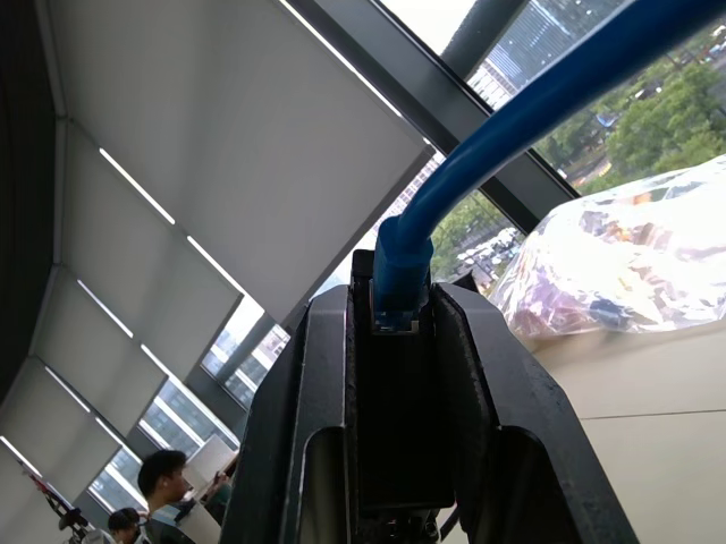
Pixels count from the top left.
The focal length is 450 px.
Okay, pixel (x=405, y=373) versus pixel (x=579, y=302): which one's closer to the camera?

pixel (x=405, y=373)

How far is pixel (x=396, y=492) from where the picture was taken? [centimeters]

7.9

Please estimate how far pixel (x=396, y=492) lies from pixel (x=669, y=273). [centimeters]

42.1

